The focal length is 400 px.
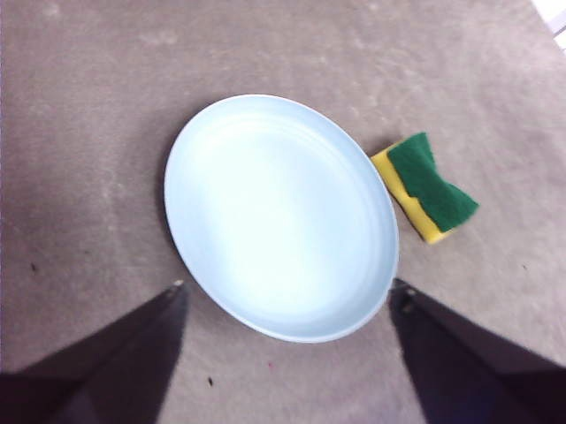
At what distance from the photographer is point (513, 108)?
0.624m

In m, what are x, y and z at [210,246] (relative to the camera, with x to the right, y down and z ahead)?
(-0.057, 0.024, 0.288)

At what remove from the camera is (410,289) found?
122mm

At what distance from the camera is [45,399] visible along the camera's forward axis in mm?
66

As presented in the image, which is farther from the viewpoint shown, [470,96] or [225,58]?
[470,96]

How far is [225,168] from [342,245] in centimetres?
11.8

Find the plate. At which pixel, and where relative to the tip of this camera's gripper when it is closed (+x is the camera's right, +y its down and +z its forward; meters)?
(279, 215), offset (-0.009, -0.025, 0.195)

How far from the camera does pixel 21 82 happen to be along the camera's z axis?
10.75 inches

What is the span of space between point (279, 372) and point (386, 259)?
128mm

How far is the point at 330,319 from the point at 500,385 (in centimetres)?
22.9

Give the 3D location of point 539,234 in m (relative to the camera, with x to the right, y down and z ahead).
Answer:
(0.320, 0.028, 0.518)

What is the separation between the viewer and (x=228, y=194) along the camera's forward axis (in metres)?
0.311

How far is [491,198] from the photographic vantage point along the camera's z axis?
497 mm

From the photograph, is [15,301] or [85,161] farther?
[85,161]

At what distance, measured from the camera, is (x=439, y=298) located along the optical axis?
38.7 cm

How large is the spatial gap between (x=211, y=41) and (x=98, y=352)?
34.4cm

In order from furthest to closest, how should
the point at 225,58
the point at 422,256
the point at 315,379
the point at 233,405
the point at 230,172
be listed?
1. the point at 422,256
2. the point at 225,58
3. the point at 230,172
4. the point at 315,379
5. the point at 233,405

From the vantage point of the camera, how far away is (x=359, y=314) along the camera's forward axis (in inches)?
11.97
